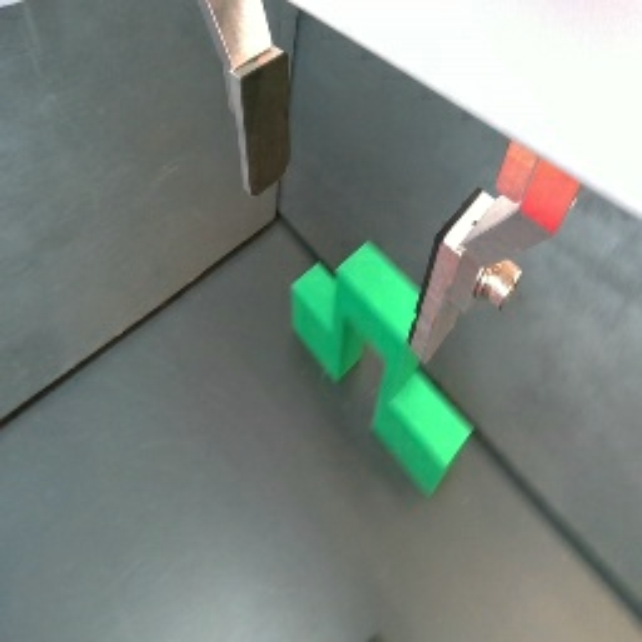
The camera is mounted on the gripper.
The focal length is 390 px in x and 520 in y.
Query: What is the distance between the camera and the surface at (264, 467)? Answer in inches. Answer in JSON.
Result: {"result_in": 12.0}
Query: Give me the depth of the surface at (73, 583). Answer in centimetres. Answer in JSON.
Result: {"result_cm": 26.4}
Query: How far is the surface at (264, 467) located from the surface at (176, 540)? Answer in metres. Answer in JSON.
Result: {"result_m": 0.073}
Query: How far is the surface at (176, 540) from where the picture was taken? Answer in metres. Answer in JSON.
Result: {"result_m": 0.278}
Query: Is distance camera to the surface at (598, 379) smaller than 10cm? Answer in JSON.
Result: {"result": false}
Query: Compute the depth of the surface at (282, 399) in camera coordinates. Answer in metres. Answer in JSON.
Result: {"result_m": 0.332}
